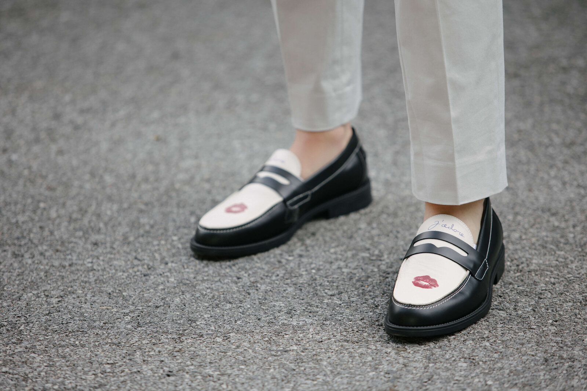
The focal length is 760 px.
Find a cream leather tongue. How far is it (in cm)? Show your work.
Location: (252, 196)
Edge pixels: (205, 228), (299, 159)
Apparent size = √((299 − 205)² + (228 − 159)²) = 117 px
Actual size ≈ 14.8 cm
Depth = focal length × actual size / apparent size = 760 × 14.8 / 117 = 96.1 cm
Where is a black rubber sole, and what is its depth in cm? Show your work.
Location: (281, 238)
Edge pixels: (198, 256), (369, 194)
Apparent size = √((369 − 198)² + (256 − 194)²) = 182 px
Actual size ≈ 24.3 cm
Depth = focal length × actual size / apparent size = 760 × 24.3 / 182 = 101.5 cm
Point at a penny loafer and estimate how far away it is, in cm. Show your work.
Location: (281, 203)
Edge pixels: (190, 245), (366, 164)
Apparent size = √((366 − 190)² + (245 − 164)²) = 194 px
Actual size ≈ 25.0 cm
Depth = focal length × actual size / apparent size = 760 × 25.0 / 194 = 97.9 cm
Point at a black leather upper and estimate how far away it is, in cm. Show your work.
Location: (295, 198)
Edge pixels: (201, 244), (364, 158)
Apparent size = √((364 − 201)² + (244 − 158)²) = 184 px
Actual size ≈ 24.0 cm
Depth = focal length × actual size / apparent size = 760 × 24.0 / 184 = 99.1 cm
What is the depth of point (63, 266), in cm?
93.7
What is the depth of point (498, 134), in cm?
80.0
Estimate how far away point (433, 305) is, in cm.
77.5
